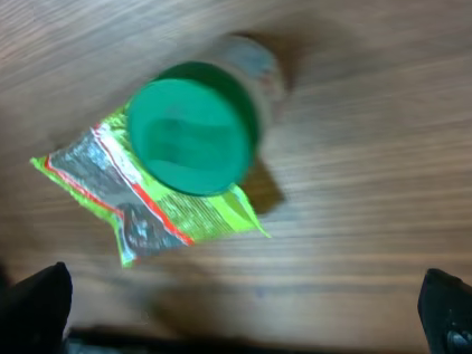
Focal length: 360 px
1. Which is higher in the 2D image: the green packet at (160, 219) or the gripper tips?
the green packet at (160, 219)
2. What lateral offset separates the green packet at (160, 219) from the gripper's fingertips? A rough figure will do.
70 mm left
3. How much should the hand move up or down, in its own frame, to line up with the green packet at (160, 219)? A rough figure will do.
101 mm down
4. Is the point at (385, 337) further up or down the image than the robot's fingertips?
down
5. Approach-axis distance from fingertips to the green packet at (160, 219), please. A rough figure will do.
approx. 173 mm
